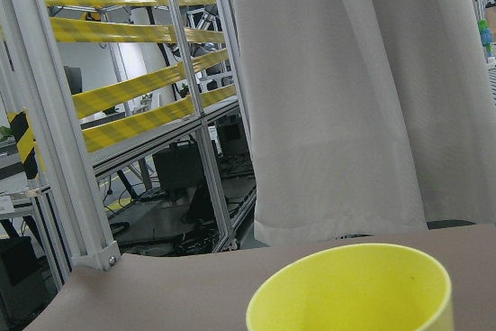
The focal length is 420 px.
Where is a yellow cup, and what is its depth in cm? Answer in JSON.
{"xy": [365, 295], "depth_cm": 18.7}
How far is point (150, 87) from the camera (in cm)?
183.7
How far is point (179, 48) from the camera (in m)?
2.167
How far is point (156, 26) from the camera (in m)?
2.008
